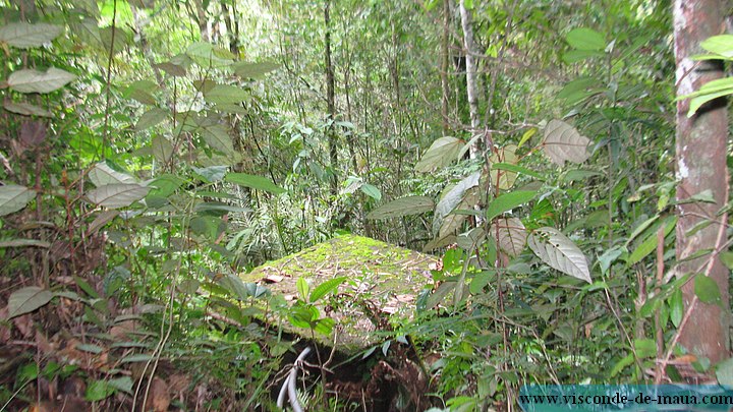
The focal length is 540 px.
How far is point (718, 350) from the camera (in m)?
1.248
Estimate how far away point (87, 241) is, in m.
1.476
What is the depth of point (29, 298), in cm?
125.7
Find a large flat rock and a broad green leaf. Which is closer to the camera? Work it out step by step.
Large flat rock: at (361, 290), depth ≈ 280.4 cm
Broad green leaf: at (402, 208), depth ≈ 147.7 cm
Depths: 147.7 < 280.4
Closer to the camera: broad green leaf
